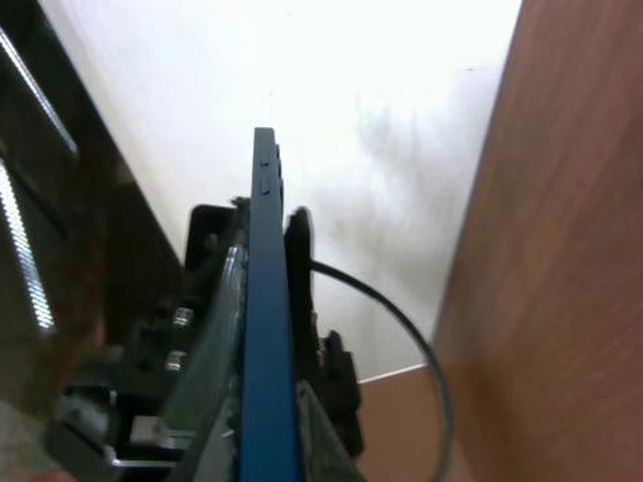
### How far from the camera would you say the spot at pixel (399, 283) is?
70.8 cm

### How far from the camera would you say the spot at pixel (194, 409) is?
14.6 cm

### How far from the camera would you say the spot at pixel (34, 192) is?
120.7 cm

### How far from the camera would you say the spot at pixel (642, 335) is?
35.8 cm

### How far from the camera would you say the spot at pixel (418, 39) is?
39.8 cm

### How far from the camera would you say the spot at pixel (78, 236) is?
133.3 cm

